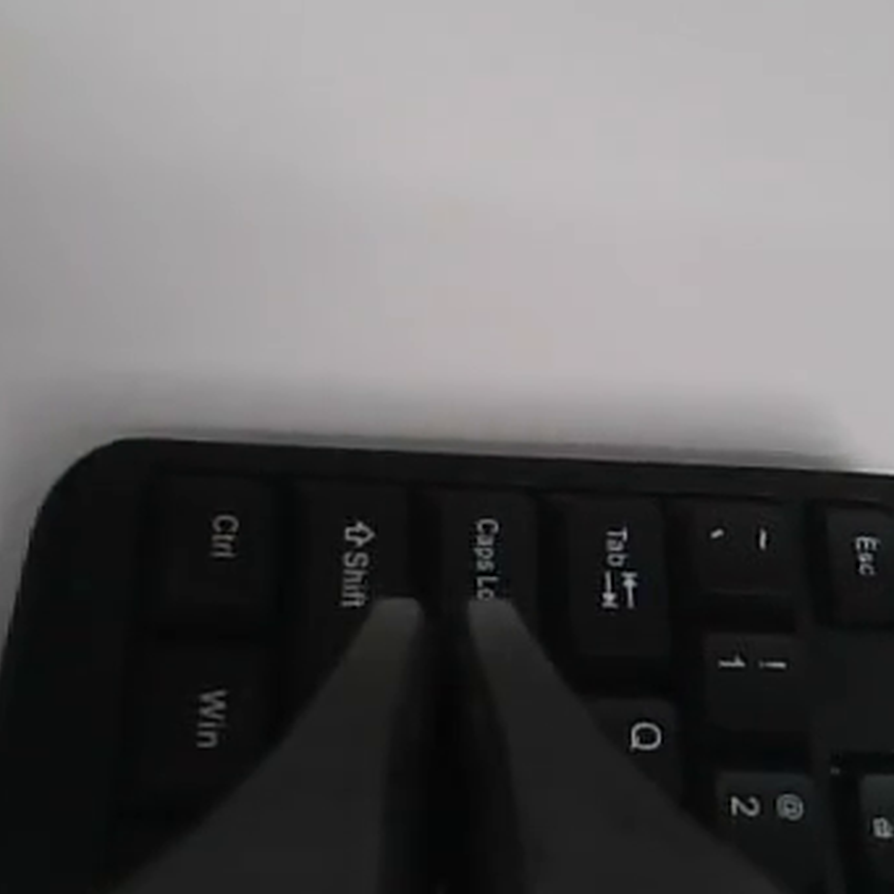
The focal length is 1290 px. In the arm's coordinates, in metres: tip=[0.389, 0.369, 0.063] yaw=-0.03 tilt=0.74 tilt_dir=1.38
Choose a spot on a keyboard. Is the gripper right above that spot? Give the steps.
Keyboard: pixel (769, 635)
Spot straight below the gripper: (352, 815)
Error right in the picture: about 0.057 m
Error up in the picture: about 0.024 m
Picture right, in the arm's axes = (cos(yaw), sin(yaw)) = (cos(-0.03), sin(-0.03)) = (1.000, -0.030)
Picture up, in the arm's axes = (-sin(yaw), cos(yaw)) = (0.030, 1.000)
Move = error right * picture right + error up * picture up = 0.057 * (1.000, -0.030) + 0.024 * (0.030, 1.000) = (0.058, 0.022) m
Target = tip + move = (0.389, 0.369) + (0.058, 0.022) = (0.447, 0.391) m
Length of the move = sqrt(0.058^2 + 0.022^2) = 0.062 m
Lined up (within 0.02 m)? 0.062 >= 0.02, so no
